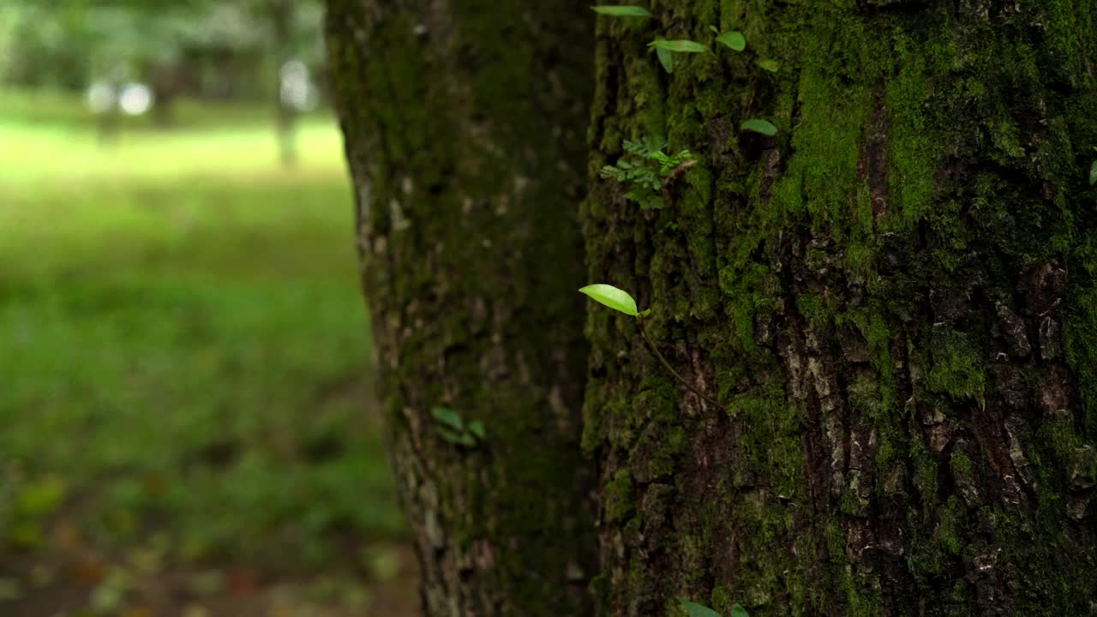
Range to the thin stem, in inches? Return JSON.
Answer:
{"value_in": 31.5}
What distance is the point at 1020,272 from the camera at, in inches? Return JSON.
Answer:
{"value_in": 28.3}
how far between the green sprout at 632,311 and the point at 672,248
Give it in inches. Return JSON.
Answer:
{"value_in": 3.1}
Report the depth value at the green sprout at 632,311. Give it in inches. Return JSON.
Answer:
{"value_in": 28.9}
